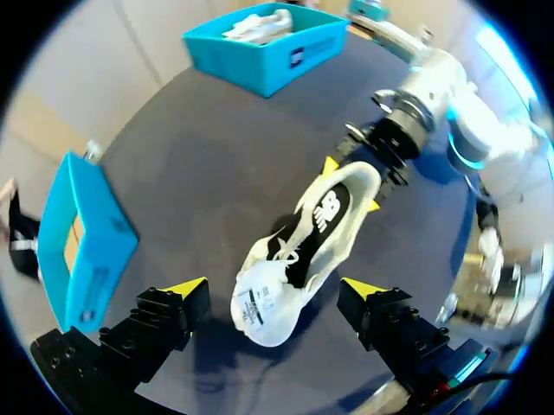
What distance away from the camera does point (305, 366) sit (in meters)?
0.25

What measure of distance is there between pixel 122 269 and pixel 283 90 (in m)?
0.54

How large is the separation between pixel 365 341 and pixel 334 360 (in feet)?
0.98

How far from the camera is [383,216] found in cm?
30.1

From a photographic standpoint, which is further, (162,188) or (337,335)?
(162,188)

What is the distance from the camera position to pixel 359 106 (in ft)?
1.15

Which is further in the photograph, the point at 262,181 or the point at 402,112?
the point at 262,181

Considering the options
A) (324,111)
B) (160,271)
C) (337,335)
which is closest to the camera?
(337,335)

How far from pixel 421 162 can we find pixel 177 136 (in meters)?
0.57

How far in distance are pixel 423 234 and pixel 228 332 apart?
0.43 meters

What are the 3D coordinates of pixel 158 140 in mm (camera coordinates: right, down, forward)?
(-271, -166, 341)

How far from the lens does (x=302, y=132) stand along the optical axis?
33.5cm

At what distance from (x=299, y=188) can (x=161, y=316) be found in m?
0.28

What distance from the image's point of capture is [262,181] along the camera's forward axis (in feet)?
1.04

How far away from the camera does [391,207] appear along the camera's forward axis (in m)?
0.30

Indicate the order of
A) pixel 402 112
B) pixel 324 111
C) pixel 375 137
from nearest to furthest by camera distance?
1. pixel 402 112
2. pixel 375 137
3. pixel 324 111

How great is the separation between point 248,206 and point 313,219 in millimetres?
112

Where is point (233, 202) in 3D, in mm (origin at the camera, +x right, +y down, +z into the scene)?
(-72, -15, 310)

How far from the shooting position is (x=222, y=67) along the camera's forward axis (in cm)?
32.3

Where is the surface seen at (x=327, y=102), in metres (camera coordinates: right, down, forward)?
(0.119, -0.249, 0.352)

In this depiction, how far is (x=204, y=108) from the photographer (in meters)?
0.35

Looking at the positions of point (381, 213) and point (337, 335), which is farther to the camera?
point (381, 213)

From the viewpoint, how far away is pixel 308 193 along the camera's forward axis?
29.2 centimetres
